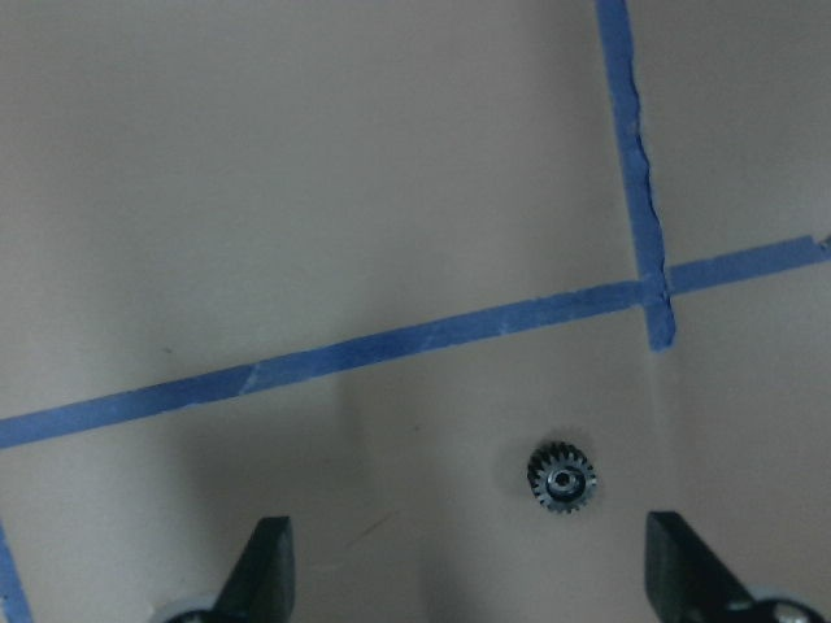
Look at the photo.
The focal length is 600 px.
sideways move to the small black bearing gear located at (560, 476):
3.6 cm right
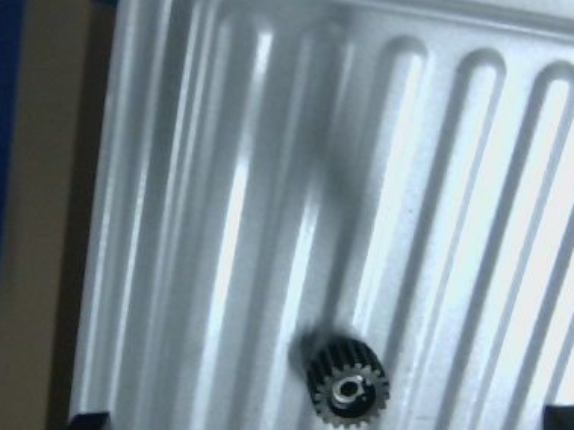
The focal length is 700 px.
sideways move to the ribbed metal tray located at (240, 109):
2.0 cm left
